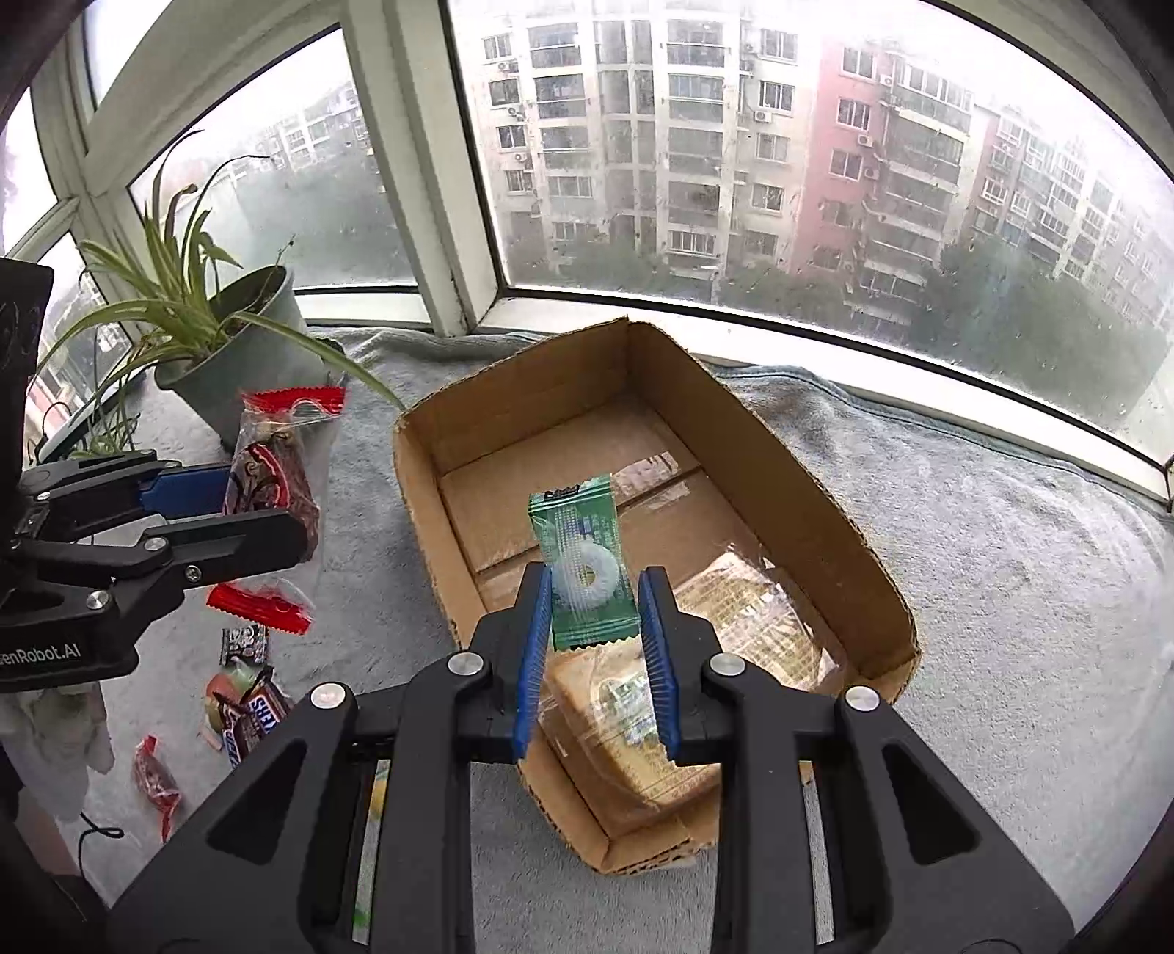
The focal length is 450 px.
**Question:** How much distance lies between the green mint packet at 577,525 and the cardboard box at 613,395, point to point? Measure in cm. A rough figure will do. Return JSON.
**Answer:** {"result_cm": 20}

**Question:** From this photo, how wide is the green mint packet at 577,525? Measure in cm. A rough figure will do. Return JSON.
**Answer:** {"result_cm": 2}

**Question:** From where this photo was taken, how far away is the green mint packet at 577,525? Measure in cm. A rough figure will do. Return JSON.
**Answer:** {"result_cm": 12}

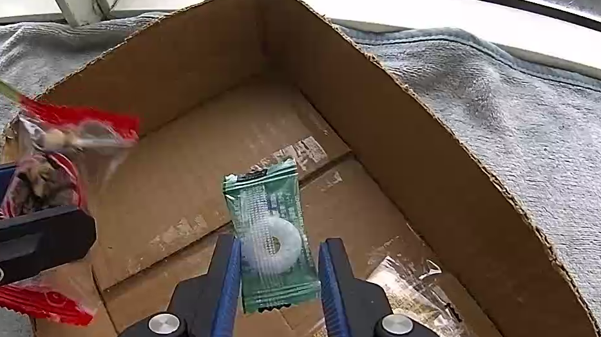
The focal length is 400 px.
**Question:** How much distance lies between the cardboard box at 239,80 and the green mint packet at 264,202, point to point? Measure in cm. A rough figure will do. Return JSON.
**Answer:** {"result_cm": 13}

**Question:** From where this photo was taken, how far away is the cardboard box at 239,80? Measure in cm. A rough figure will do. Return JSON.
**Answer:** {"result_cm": 24}

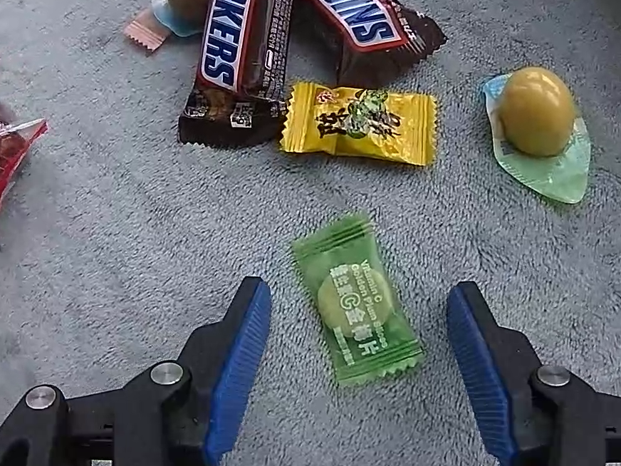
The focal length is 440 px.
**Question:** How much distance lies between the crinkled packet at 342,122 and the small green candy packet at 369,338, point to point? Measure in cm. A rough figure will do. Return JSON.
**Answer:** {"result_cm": 6}

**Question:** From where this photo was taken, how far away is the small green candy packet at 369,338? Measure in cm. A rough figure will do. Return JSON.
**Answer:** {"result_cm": 12}

